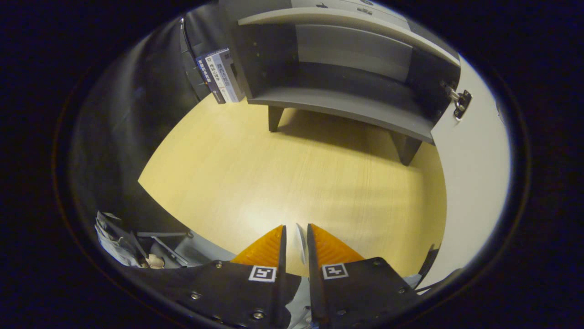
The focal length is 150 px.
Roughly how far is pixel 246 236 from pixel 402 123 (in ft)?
1.18

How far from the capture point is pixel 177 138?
1.325ft

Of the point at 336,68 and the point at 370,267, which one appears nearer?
the point at 370,267

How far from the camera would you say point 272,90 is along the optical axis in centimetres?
26.1

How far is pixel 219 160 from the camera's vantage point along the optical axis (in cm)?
33.6

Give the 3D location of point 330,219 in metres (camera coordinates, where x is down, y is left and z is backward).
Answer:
(0.099, -0.063, -0.250)

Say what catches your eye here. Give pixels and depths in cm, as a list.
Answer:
- pale wooden table (273, 173): 30.5 cm
- grey cabinet (337, 98): 23.3 cm

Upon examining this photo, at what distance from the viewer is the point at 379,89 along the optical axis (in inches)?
10.21

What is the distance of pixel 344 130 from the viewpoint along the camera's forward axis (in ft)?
1.15

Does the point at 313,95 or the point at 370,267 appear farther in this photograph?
the point at 313,95

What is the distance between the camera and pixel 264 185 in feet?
0.96

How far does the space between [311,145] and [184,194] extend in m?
0.34

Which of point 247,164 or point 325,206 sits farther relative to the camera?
point 247,164

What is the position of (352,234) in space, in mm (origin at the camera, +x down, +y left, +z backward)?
(131, -103, -231)

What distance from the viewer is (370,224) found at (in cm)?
23.6

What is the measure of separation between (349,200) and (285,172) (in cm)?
14.3

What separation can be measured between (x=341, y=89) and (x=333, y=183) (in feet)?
0.73

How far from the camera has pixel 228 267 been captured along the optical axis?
66 mm
